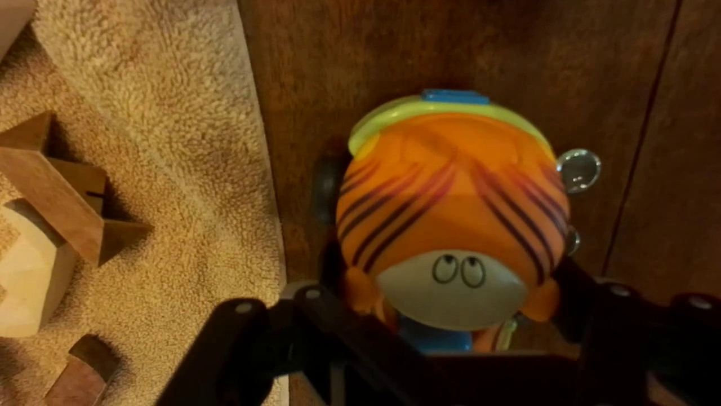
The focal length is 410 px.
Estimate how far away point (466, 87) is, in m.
0.163
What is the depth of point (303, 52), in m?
0.162
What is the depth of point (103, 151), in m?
0.179
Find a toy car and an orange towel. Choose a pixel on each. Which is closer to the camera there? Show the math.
Toy car: pixel (455, 208), depth ≈ 11.9 cm
Orange towel: pixel (185, 185), depth ≈ 17.7 cm
Depths: 11.9 < 17.7
Closer to the camera: toy car
